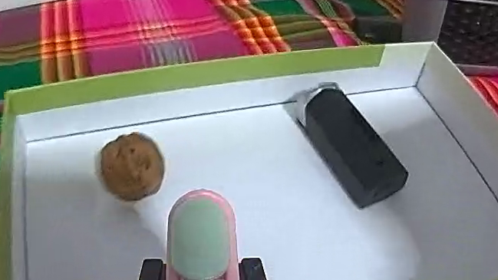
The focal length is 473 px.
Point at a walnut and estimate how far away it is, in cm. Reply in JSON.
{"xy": [132, 165], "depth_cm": 19.9}
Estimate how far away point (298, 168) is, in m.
0.23
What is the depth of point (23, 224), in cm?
19.6
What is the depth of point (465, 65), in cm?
27.5
